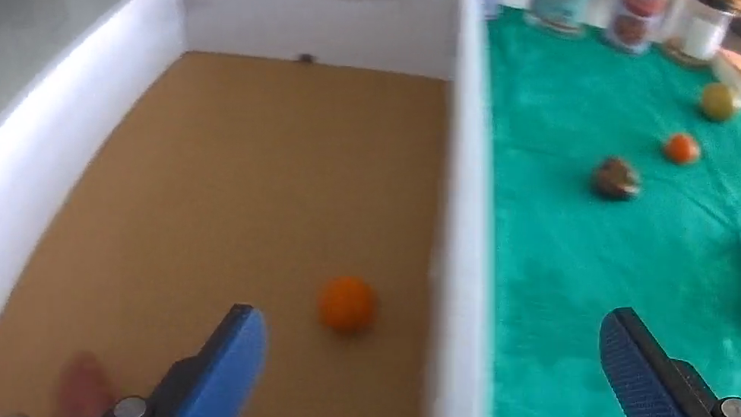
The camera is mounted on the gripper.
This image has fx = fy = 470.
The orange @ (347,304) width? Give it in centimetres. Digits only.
3.4

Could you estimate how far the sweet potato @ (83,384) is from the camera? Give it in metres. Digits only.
0.191

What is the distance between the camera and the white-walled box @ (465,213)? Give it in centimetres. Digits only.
21.2

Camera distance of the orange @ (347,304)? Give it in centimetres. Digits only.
24.8

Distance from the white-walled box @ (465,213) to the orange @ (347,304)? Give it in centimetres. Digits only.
8.8

